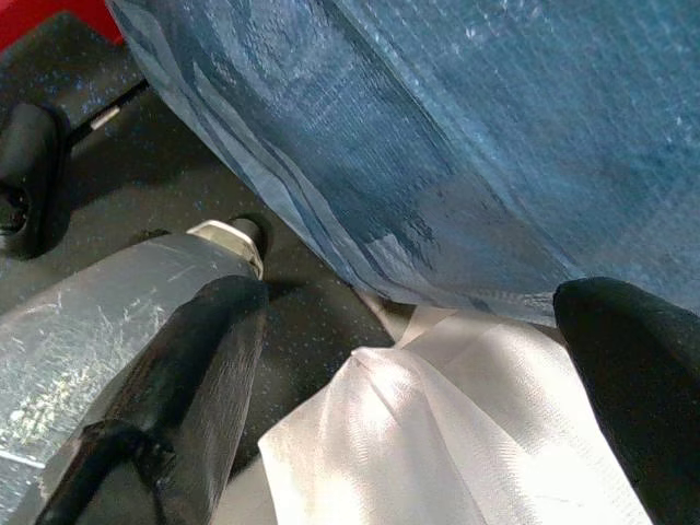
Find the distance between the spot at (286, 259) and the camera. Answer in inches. 24.8
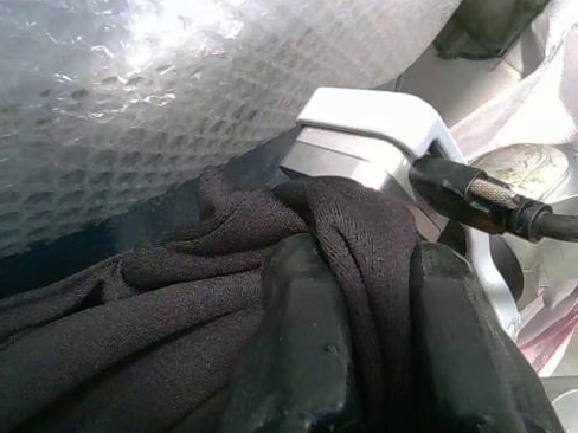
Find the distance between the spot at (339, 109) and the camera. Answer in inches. 5.4
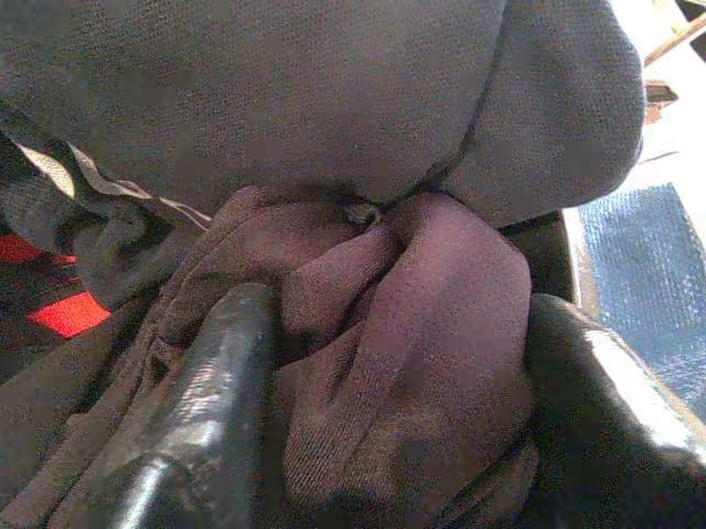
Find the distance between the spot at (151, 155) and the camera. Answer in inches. 4.3
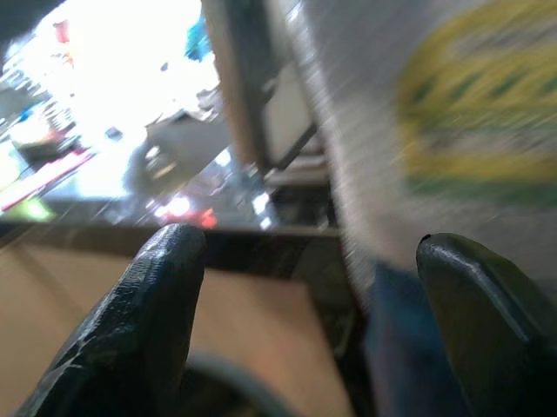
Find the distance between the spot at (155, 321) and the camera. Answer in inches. 2.5
